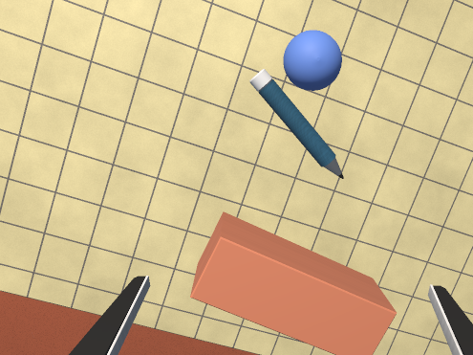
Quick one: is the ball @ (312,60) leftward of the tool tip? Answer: no
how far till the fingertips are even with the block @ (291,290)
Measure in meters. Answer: 0.105 meters
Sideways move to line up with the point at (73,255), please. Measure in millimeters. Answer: 176 millimeters to the left
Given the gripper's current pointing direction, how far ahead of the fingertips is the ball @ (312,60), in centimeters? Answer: 16.1 centimeters
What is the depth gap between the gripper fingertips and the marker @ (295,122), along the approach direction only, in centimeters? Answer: 17.6 centimeters
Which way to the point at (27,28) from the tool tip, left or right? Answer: left
